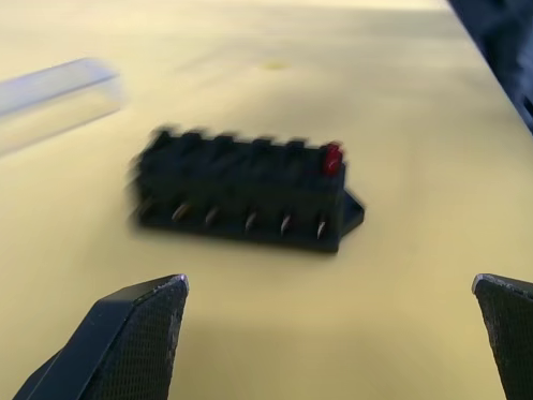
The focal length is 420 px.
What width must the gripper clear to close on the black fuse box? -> 0.042 m
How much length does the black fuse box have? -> 0.094 m
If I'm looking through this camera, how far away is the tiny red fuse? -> 0.167 m
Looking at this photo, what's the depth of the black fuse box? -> 0.166 m
